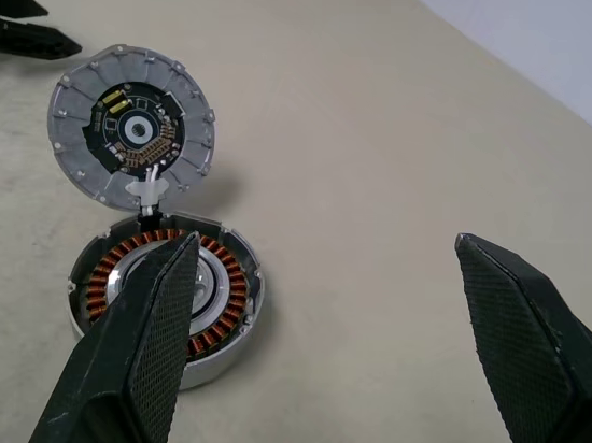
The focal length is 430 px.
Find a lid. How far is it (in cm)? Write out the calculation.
Position in the image: (132, 133)
Endpoints: (49, 116), (213, 140)
Span in pixels = √((213 − 49)² + (140 − 116)²) = 166 px
True span ≈ 8.5 cm
Distance from the camera = focal length × true span / span in pixels = 430 × 8.5 / 166 = 22.0 cm
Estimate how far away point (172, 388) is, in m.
0.082
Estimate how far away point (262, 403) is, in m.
0.186
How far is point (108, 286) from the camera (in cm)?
19.2
